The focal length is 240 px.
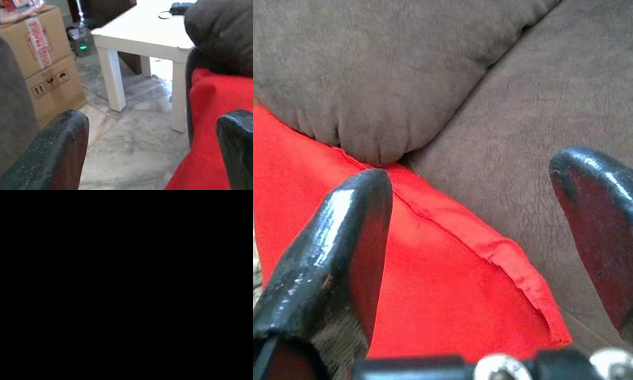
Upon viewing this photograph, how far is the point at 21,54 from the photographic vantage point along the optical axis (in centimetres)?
81.0

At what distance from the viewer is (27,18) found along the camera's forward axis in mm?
799

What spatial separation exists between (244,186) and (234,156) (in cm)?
1.1

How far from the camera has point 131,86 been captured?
113.0 centimetres

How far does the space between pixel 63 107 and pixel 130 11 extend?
0.466m

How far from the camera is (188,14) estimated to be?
0.350m

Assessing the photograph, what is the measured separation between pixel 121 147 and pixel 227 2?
649mm

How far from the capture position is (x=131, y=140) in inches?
34.61

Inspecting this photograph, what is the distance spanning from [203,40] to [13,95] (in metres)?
0.487

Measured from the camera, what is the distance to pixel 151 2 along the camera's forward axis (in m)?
0.997

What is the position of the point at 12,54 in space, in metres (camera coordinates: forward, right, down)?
(0.591, -0.275, -0.097)

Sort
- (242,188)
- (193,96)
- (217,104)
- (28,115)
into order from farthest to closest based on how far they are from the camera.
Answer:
(28,115) → (193,96) → (217,104) → (242,188)

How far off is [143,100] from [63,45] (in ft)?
1.296

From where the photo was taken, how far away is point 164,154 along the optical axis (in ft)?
2.664

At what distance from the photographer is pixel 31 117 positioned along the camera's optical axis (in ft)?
2.229

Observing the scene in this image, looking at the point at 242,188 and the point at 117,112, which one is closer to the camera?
the point at 242,188

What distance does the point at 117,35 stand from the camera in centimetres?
79.6

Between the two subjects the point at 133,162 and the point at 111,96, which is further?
the point at 111,96

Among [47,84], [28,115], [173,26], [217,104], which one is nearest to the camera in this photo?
[217,104]

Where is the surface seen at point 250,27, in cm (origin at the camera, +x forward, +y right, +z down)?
(28.5, 15.0, -8.1)

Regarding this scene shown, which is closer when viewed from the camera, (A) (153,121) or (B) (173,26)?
(B) (173,26)

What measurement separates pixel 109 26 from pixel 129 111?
13.66 inches

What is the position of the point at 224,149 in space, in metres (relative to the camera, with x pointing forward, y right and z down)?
(0.092, 0.039, 0.021)
